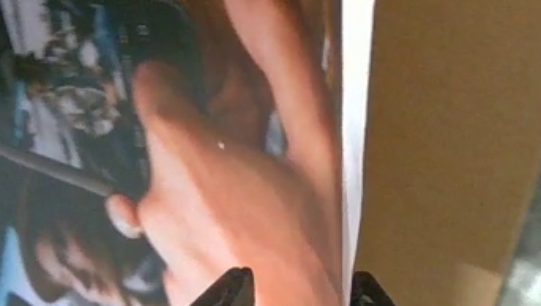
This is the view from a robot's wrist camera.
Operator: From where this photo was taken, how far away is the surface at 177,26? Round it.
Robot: Looks like 0.19m.
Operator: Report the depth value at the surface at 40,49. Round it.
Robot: It's roughly 0.24m from the lens.
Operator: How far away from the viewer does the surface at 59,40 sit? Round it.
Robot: I'd say 0.23m.
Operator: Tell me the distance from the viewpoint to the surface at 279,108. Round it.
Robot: Close to 0.17m.
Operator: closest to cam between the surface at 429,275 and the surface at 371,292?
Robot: The surface at 371,292 sits closer.
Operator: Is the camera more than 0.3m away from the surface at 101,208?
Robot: No.
